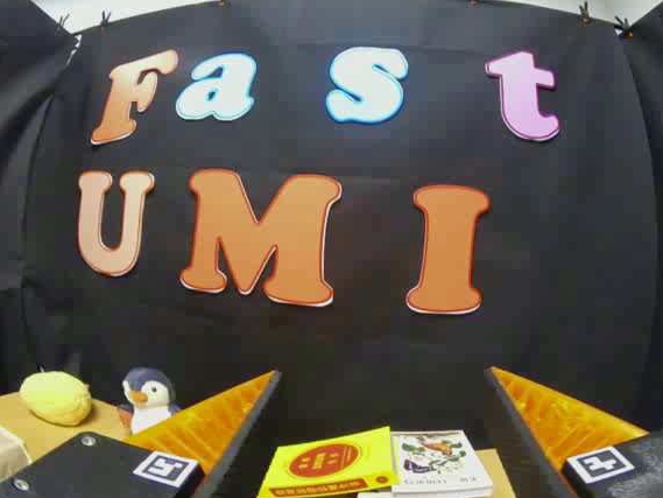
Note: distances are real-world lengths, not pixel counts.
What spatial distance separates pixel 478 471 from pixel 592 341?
46.4 cm

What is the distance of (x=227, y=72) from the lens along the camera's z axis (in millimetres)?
879

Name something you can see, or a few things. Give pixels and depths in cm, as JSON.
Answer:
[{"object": "plush penguin", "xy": [148, 398], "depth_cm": 59.9}]

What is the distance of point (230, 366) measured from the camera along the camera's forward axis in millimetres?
819

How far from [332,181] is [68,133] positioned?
92.1cm

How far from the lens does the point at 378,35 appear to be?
0.83m

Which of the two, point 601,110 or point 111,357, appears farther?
point 111,357

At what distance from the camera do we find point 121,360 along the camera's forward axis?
2.925 ft

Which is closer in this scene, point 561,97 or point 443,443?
point 443,443

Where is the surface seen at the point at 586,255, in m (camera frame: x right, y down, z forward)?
(0.563, 0.029, 0.717)

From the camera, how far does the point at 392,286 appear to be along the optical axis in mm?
777

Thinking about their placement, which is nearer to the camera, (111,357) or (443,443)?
(443,443)

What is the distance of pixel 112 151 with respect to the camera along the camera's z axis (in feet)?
3.04

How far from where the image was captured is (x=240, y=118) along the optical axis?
86.3 cm

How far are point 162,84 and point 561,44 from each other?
1.13m

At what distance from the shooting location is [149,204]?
88.6cm

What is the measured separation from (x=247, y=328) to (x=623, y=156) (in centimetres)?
101.0

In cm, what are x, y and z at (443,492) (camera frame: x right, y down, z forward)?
(13.7, 39.7, 41.4)
